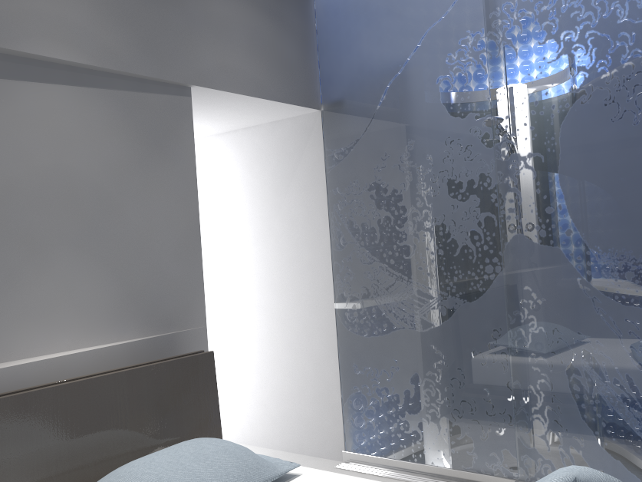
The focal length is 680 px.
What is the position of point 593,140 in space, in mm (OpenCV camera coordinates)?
(1162, -427, 2899)

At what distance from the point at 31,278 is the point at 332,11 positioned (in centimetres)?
222

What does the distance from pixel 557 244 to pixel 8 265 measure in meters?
2.24

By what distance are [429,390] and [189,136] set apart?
1735 millimetres

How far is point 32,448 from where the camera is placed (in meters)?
2.21

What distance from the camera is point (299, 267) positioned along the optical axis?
4.02 meters

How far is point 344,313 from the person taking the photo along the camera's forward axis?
3.80 m

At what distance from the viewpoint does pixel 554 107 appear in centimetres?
300

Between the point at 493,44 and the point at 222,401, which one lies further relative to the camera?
the point at 222,401

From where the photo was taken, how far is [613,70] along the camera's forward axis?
9.31 feet

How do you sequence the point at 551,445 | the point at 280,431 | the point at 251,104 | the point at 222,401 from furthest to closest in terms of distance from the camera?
the point at 222,401 → the point at 280,431 → the point at 251,104 → the point at 551,445

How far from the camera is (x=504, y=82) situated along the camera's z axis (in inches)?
123

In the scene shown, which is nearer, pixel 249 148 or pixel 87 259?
pixel 87 259

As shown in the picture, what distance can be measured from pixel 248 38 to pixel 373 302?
152 cm

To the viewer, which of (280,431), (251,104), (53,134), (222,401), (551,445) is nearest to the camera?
(53,134)

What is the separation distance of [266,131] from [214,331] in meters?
1.37

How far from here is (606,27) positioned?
285 cm

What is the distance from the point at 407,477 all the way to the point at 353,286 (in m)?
1.03

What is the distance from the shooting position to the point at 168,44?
299 cm

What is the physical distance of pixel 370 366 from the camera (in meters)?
3.70

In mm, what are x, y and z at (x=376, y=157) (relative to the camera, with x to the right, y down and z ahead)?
(295, -444, 3623)

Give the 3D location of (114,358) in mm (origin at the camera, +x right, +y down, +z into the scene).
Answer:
(-804, 458, 2655)

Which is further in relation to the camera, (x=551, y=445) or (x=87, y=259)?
(x=551, y=445)
